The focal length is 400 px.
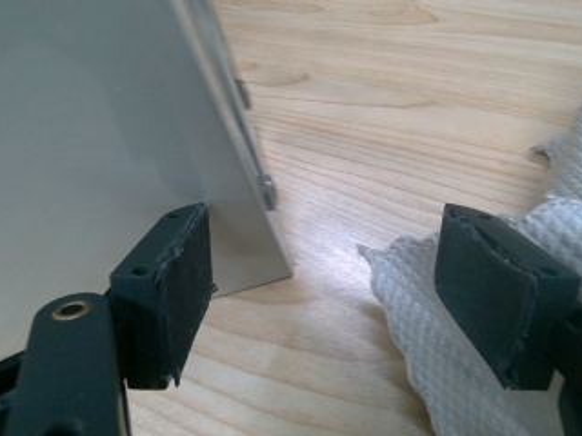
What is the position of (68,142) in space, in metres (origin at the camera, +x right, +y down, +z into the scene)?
(-0.053, -0.018, 0.094)

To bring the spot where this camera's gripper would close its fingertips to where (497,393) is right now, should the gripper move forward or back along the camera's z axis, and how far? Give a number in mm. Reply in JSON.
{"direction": "back", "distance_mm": 25}

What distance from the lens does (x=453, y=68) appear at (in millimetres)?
188

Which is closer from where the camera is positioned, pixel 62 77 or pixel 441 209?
pixel 62 77

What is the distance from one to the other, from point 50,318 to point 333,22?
216mm

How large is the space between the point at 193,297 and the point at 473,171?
121 millimetres

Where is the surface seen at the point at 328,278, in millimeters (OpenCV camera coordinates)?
(13, 22, 142)

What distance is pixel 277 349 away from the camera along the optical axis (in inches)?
5.18

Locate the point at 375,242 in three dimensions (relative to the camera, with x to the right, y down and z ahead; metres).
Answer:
(0.031, 0.009, 0.146)

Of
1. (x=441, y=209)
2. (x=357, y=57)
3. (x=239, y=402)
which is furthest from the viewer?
(x=357, y=57)

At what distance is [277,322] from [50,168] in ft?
0.273

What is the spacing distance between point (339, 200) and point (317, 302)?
0.142ft

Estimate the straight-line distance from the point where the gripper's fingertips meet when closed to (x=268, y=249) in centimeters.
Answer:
1.9

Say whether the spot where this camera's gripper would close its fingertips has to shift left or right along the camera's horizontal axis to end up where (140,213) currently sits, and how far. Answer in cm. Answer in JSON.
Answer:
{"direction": "left", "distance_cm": 4.5}

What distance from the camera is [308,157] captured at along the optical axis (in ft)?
0.572

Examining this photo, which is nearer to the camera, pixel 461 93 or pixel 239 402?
pixel 239 402

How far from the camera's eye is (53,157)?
9.6 centimetres

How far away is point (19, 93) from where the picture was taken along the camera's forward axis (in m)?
0.084

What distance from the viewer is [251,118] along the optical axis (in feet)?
0.637

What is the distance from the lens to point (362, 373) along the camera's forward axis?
12.3 cm

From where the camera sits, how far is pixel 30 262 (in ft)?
0.370

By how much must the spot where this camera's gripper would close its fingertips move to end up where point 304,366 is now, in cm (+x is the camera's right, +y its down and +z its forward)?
(-0.5, 4.1, 1.5)

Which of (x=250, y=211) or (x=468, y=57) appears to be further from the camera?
(x=468, y=57)

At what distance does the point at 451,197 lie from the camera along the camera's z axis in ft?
0.493

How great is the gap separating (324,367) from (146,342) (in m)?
0.071

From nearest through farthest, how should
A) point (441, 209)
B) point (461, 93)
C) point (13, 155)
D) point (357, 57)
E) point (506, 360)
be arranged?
point (506, 360), point (13, 155), point (441, 209), point (461, 93), point (357, 57)
